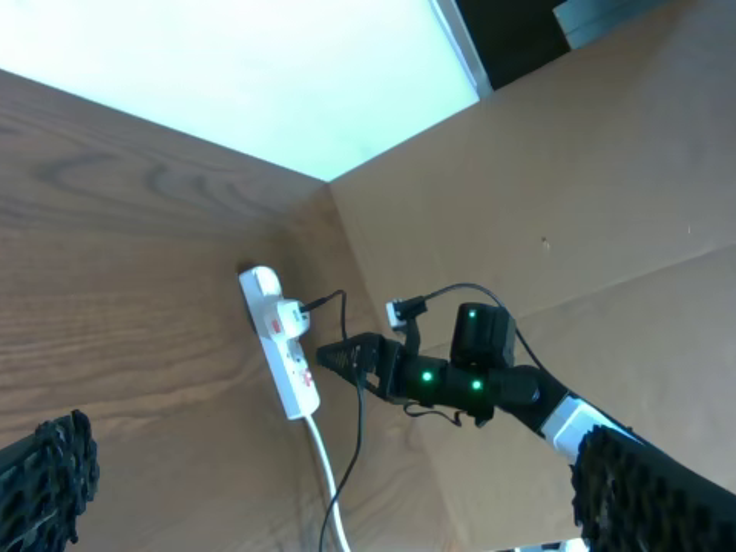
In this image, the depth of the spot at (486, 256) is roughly 95cm.
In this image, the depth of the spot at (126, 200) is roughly 52cm.
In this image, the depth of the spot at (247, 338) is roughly 63cm.
